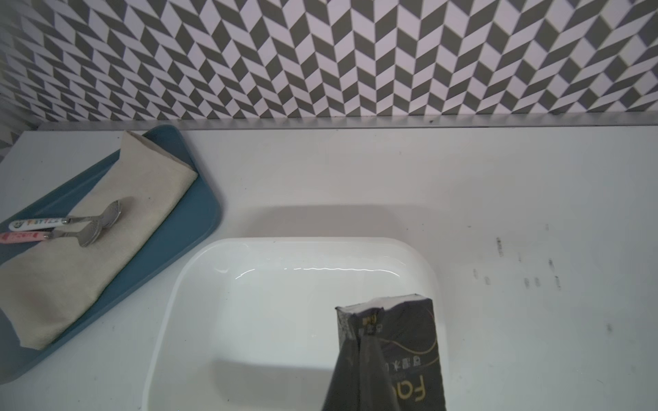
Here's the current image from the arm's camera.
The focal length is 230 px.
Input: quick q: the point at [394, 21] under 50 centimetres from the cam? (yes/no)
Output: yes
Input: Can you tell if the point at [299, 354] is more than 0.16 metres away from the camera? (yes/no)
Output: yes
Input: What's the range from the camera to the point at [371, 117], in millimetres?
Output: 337 millimetres
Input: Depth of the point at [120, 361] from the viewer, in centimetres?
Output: 26.3 centimetres
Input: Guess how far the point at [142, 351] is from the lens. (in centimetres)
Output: 26.4 centimetres
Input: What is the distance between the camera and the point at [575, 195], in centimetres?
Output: 27.9 centimetres
